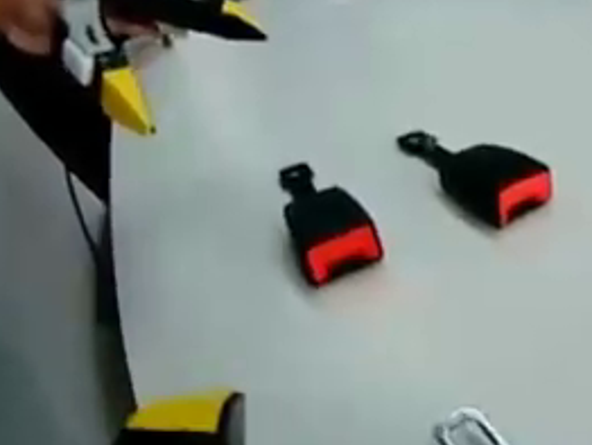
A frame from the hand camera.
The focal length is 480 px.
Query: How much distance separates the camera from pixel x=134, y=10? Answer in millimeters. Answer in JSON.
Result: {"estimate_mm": 339}
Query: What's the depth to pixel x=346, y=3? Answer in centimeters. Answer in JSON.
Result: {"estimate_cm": 106.3}
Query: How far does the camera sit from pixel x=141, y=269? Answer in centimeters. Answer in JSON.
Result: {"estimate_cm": 36.1}
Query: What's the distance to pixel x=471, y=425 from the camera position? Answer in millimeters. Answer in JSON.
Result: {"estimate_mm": 187}
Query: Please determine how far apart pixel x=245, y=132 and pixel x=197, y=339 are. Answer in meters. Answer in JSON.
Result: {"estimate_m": 0.291}
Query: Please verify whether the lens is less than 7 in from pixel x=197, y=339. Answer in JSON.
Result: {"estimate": false}
